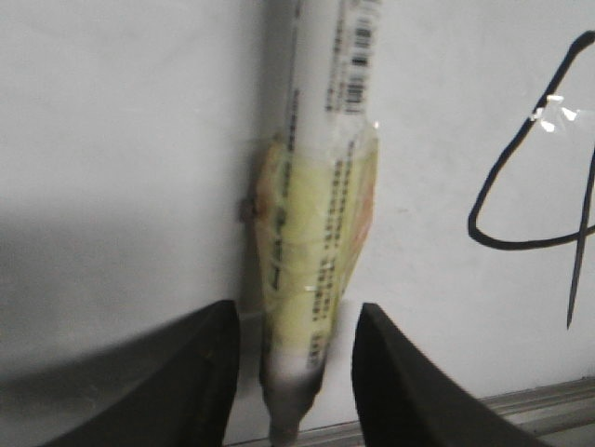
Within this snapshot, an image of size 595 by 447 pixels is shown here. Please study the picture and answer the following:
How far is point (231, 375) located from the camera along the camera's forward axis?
10.9cm

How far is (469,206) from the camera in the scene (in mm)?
136

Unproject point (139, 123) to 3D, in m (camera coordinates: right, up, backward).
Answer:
(-0.035, 0.018, -0.103)

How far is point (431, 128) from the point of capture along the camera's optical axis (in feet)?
0.403

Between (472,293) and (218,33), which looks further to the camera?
(472,293)

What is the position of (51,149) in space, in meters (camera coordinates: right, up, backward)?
(-0.053, 0.012, -0.100)

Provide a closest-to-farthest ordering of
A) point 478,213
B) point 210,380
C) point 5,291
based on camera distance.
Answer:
point 210,380, point 5,291, point 478,213

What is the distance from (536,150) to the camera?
13.5 cm

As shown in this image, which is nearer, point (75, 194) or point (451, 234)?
point (75, 194)

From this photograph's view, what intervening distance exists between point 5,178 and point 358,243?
83 mm

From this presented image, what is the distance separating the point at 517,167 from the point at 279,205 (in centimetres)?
8.0

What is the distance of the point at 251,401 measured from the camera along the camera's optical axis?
0.141 meters

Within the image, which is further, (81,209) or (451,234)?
(451,234)

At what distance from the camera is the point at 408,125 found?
0.121m

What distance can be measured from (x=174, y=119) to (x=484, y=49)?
3.14 inches

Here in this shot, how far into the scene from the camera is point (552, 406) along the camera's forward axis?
0.179 m

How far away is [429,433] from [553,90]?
0.343 ft

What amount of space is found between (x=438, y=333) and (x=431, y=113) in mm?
75

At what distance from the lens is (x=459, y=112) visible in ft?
0.405

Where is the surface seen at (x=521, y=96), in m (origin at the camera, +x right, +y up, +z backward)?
(0.061, 0.030, -0.127)

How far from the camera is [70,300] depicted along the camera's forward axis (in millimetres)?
114

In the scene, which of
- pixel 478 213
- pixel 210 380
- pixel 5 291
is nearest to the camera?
pixel 210 380
